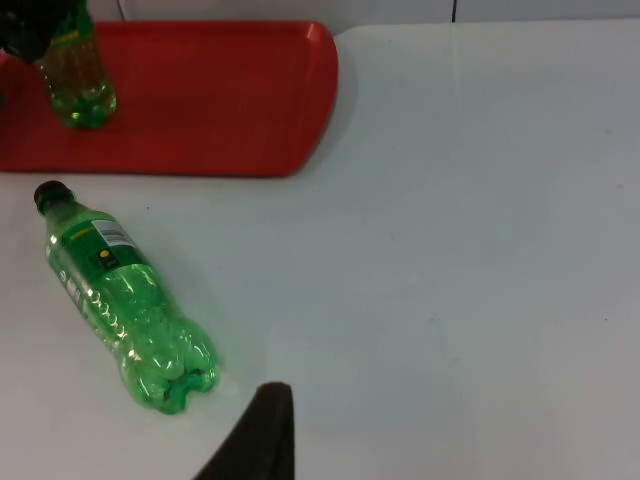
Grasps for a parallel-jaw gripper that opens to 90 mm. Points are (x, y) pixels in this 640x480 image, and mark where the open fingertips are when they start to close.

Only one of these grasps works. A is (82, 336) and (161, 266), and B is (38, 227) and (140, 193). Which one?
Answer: A

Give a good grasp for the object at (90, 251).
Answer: [[56, 306], [154, 250]]

